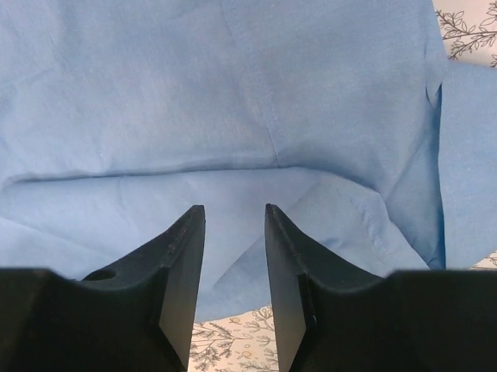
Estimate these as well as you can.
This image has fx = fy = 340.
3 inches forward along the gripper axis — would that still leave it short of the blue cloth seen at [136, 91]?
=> Yep.
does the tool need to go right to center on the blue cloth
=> Nope.
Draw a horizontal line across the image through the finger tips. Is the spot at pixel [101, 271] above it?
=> Nope.
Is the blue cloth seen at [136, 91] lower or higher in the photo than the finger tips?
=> Higher.
